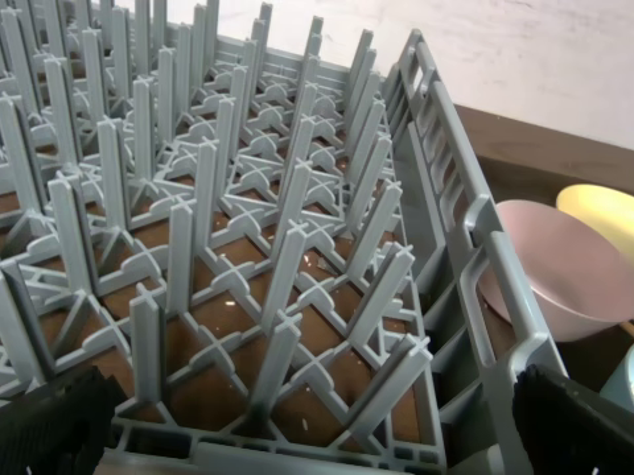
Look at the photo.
With the gripper as reference, the pink bowl @ 568,271 sits to the right.
Only counting the approach direction, the pink bowl @ 568,271 is forward of the fingertip plane by 9 in.
